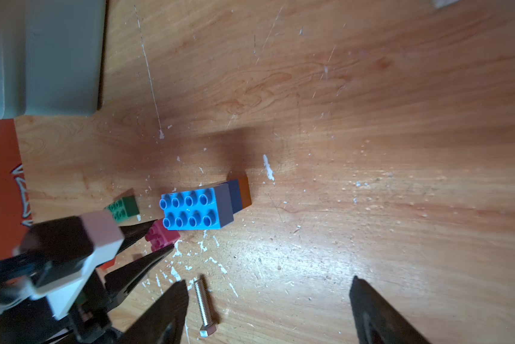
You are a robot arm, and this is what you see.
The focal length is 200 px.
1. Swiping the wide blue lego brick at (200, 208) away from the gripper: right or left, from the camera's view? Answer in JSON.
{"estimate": "left"}
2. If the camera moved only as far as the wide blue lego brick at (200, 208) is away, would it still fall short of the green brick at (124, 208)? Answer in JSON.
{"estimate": "yes"}
